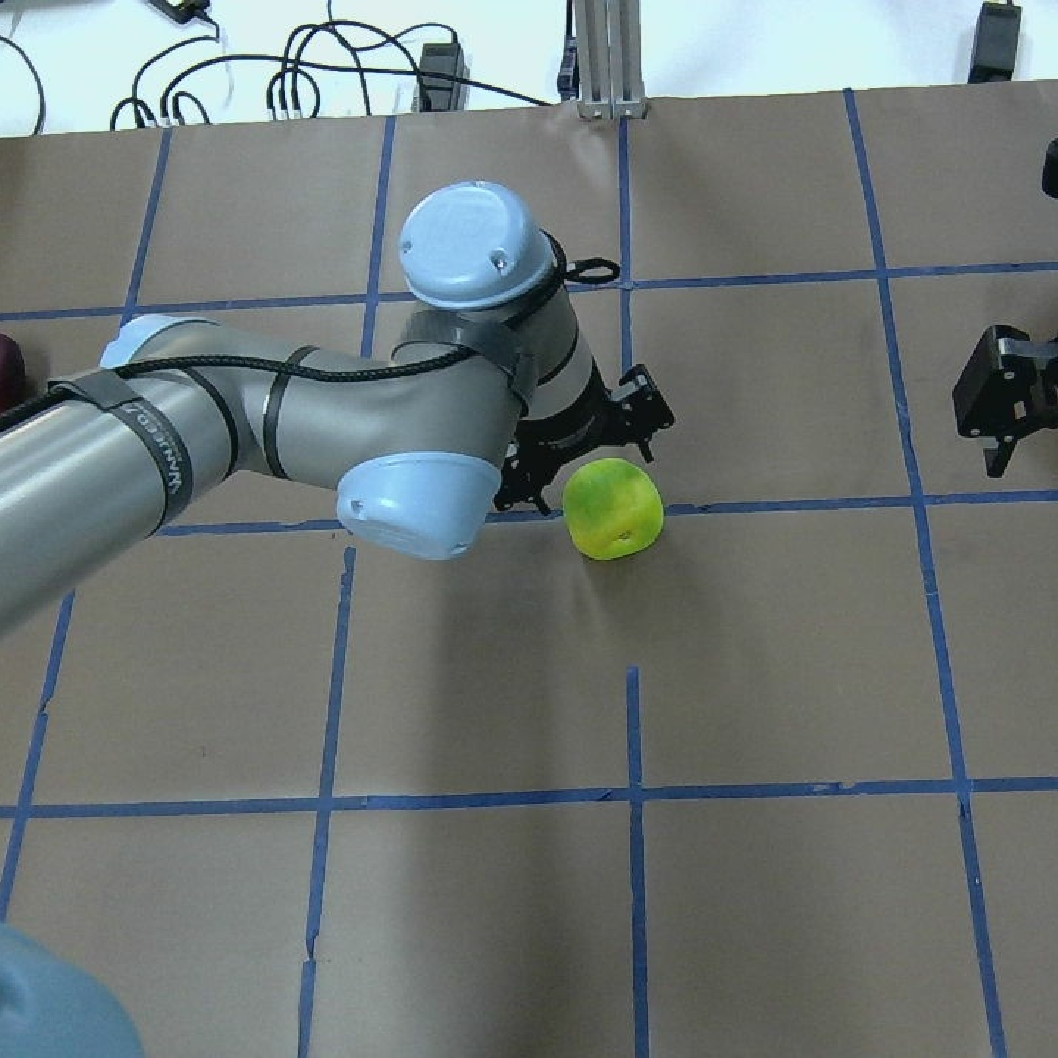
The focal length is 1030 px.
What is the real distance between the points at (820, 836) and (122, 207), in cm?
90.9
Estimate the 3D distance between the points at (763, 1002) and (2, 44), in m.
1.409
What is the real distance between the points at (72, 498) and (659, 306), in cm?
64.0
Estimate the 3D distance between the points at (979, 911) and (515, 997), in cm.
33.9
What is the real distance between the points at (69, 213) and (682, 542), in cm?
73.0
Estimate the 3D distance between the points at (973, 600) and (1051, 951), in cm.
26.4
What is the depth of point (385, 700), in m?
0.829
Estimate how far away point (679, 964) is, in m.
0.732
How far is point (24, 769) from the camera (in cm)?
82.2
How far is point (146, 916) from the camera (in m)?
0.769
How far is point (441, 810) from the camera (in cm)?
78.8
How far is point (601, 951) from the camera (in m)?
0.740
